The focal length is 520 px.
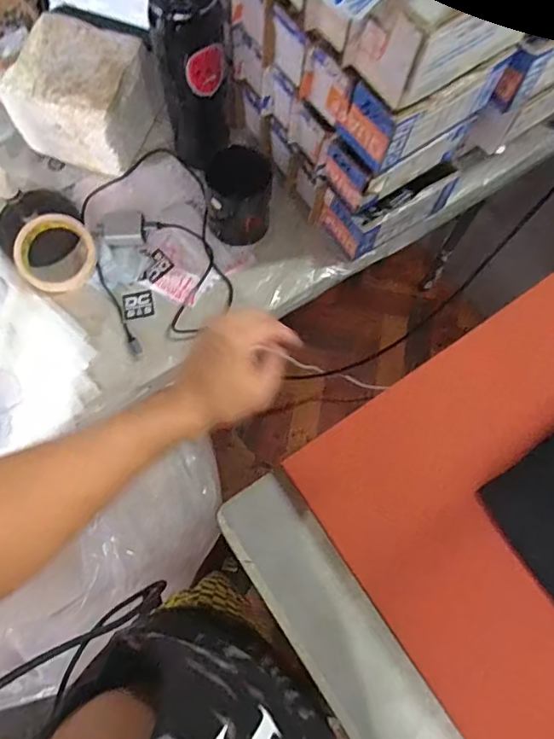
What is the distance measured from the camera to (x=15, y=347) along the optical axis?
63.8 cm

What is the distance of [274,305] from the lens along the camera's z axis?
0.67 metres

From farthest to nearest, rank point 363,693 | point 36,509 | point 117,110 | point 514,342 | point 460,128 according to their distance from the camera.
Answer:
point 117,110, point 460,128, point 514,342, point 363,693, point 36,509

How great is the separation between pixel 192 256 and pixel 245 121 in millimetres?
221

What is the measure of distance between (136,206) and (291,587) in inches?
20.45

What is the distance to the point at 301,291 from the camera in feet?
2.21

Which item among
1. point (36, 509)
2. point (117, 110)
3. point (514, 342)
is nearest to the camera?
point (36, 509)

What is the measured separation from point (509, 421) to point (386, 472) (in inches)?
4.86

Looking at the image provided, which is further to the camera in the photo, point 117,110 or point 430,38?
point 117,110

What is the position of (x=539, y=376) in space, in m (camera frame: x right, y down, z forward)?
(0.248, 0.007, 0.488)

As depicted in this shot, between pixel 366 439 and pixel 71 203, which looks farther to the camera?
pixel 71 203

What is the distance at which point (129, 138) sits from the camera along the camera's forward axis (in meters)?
0.70

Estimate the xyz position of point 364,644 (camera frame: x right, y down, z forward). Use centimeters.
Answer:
(7.4, 23.3, 43.8)

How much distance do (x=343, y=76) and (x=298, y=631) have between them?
50.2 centimetres

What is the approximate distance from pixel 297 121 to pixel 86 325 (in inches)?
14.03

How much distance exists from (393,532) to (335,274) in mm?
348

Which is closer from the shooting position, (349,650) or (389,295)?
(349,650)

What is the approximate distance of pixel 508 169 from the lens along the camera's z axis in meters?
0.74

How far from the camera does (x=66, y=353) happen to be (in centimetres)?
64.3

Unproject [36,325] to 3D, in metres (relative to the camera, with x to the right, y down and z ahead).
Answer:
(-0.305, -0.056, 0.655)

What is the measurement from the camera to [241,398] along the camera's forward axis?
44.6 cm

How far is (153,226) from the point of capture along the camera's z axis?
68.7cm

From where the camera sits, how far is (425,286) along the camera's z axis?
4.791 ft
